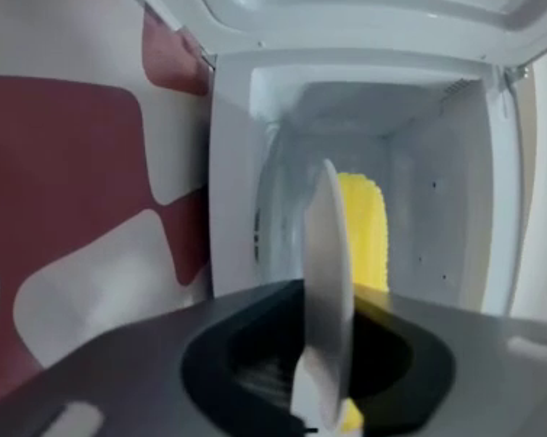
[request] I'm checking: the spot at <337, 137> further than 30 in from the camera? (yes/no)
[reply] no
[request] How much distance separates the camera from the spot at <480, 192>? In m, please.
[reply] 0.125 m
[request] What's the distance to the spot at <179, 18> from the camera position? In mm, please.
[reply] 84 mm
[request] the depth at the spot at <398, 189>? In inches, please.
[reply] 12.7 in
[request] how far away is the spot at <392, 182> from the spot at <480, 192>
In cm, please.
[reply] 22.3 cm
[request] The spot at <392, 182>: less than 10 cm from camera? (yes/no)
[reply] no
